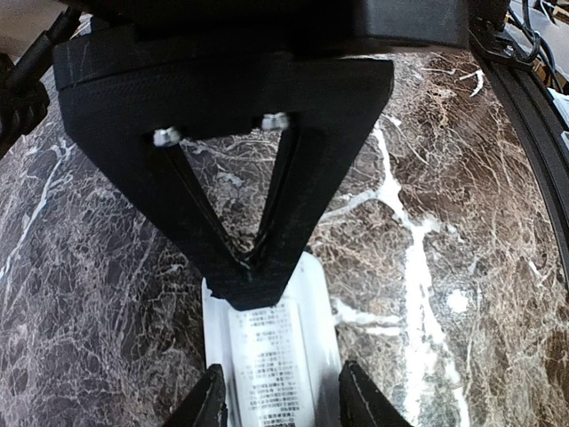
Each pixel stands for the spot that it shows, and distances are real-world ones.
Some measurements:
Pixel 66,150 and pixel 356,315 sit about 220mm from each other.
Pixel 500,13 and pixel 412,94 sit about 213mm from each other.
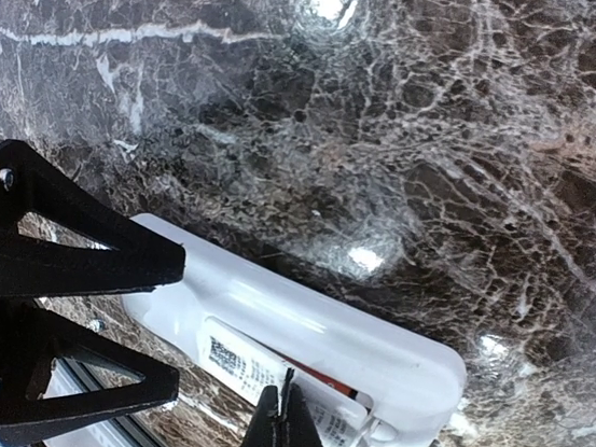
Pixel 116,350 and pixel 303,192 sit about 97mm from each other.
Pixel 299,58 and pixel 386,211 sit about 48mm from each other.
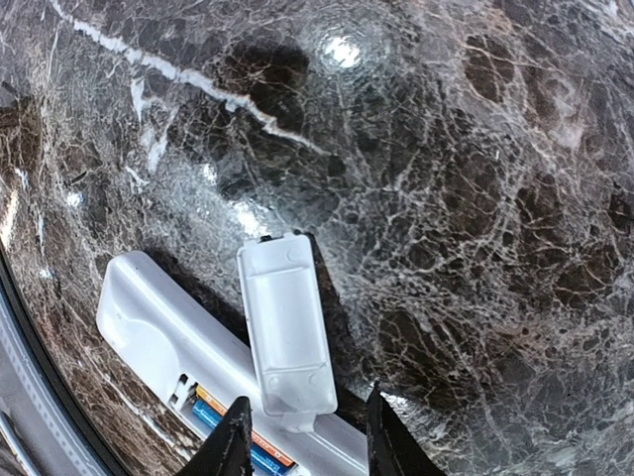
Pixel 63,328 and pixel 365,14 sit about 235mm from each other.
Pixel 208,355 and pixel 172,118 sit about 87mm from each other.
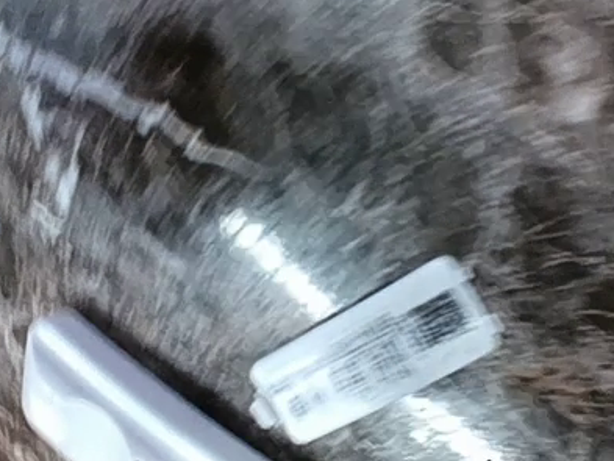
Pixel 397,263 and pixel 189,324 sit about 61mm from each other.
Pixel 142,307 and pixel 102,113 sit about 56mm from each other.
